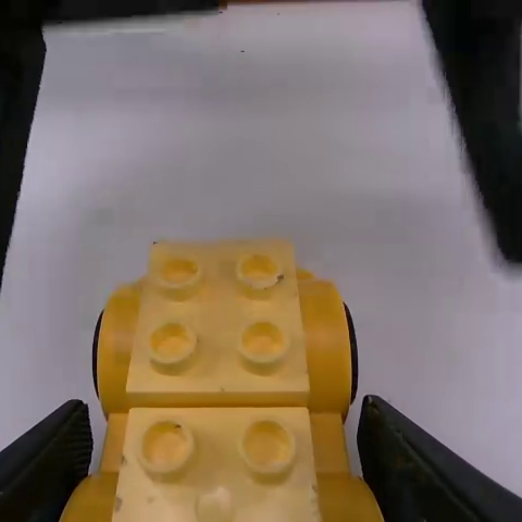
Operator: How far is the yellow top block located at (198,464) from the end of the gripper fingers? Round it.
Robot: Roughly 3 cm
